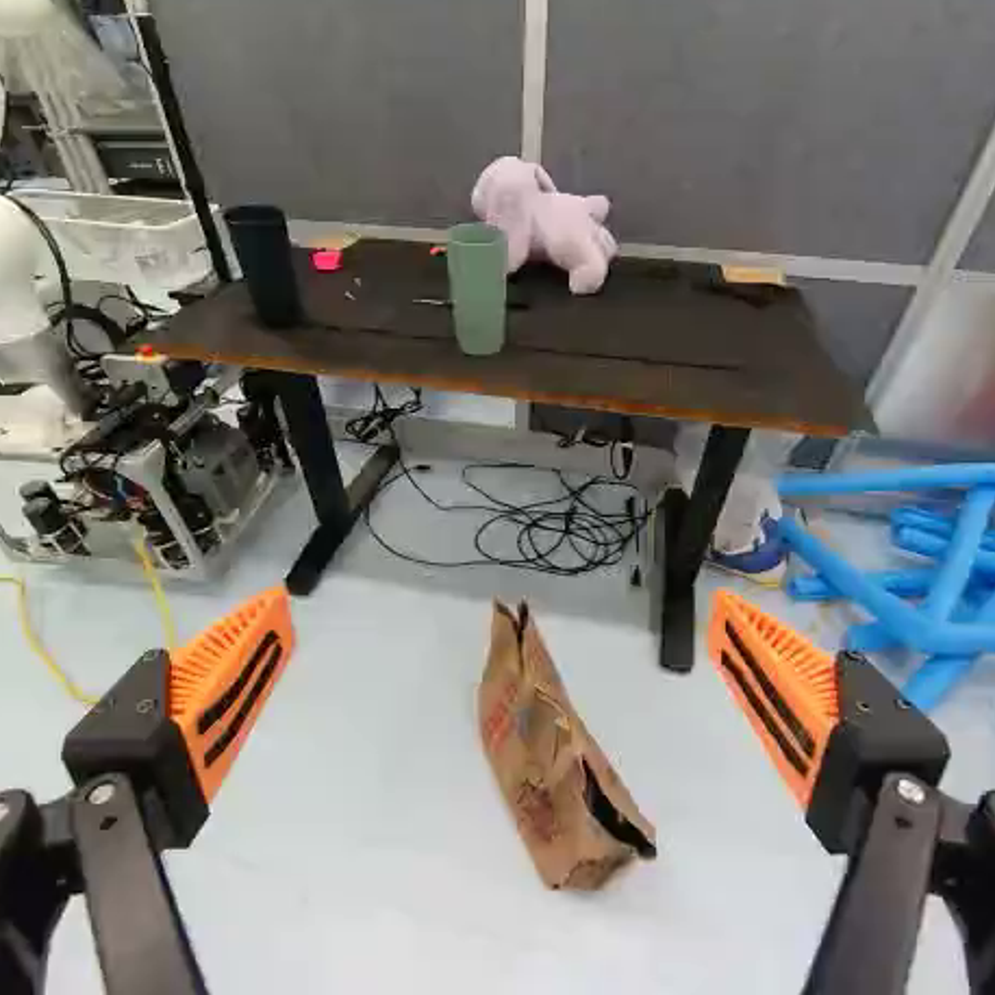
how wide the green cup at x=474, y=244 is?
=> Looks like 7.6 centimeters.
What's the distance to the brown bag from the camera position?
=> Roughly 77.3 centimeters from the viewpoint.
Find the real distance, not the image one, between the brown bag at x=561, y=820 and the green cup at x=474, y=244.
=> roughly 82.6 centimeters
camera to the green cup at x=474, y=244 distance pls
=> Estimated at 67.5 centimeters.
